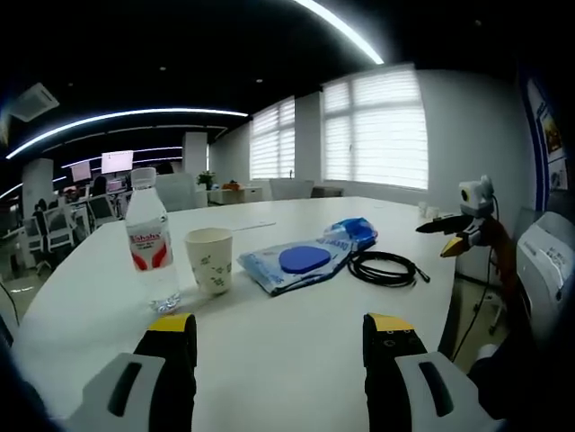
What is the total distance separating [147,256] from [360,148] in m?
2.772

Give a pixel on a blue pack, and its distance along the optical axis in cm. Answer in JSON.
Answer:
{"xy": [354, 231], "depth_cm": 46.0}

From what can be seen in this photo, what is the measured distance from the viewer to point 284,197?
1997 mm

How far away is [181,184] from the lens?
1259 mm

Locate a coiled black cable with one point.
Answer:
(385, 269)

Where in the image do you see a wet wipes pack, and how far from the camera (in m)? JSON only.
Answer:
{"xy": [293, 266], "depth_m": 0.314}

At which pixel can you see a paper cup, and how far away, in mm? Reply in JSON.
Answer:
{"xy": [208, 260], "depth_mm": 222}

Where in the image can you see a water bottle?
(165, 301)

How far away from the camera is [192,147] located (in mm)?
5209

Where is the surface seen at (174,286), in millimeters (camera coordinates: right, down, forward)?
(-137, 73, 204)

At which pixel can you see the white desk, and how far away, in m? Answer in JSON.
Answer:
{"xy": [269, 359], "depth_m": 0.148}

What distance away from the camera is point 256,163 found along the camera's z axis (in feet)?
14.677

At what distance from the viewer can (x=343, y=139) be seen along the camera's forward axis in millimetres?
2549

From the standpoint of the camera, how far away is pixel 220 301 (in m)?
0.234

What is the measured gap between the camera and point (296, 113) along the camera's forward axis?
124.44 inches

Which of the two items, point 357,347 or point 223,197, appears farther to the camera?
point 223,197

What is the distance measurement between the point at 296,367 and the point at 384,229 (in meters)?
0.598

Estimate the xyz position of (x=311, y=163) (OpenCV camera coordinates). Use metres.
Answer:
(0.468, -1.100, 3.085)

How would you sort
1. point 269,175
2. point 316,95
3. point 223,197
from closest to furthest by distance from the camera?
point 316,95 → point 223,197 → point 269,175

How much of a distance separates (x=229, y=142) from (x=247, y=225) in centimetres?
572.0

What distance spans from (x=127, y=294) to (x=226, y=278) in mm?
178

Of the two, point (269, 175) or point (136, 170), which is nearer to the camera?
point (136, 170)

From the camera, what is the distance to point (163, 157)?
481.1 centimetres
